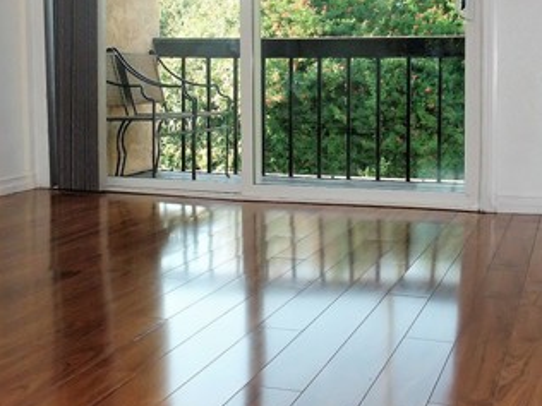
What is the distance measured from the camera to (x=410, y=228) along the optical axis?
11.0ft

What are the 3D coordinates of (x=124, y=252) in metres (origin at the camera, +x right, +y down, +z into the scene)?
(-0.52, 0.17, 2.96)

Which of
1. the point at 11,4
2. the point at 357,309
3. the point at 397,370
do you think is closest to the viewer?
the point at 397,370

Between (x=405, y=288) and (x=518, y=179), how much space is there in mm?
1467

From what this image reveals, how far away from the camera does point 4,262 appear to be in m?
2.83

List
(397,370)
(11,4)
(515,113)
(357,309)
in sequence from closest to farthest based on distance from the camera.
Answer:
(397,370)
(357,309)
(515,113)
(11,4)

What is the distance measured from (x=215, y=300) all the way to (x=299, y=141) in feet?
6.48

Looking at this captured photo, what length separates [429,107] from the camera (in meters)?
3.92

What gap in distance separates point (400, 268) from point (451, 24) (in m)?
1.57

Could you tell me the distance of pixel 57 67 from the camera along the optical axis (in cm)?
434

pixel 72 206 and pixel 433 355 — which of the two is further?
pixel 72 206

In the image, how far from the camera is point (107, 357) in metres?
1.89

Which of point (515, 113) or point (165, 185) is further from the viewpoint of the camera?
point (165, 185)

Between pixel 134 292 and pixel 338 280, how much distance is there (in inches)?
24.3

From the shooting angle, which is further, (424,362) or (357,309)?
(357,309)

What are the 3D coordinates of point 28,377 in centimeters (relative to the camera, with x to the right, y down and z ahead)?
(-51, 36, 178)

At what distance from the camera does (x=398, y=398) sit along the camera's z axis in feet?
5.37

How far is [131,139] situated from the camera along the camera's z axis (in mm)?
4613

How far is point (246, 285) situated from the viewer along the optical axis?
2.50 m

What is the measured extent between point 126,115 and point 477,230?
215 centimetres

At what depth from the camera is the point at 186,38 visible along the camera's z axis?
4.38 meters

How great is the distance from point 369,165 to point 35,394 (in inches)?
105

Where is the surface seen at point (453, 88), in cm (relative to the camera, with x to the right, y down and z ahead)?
(87, -55, 384)
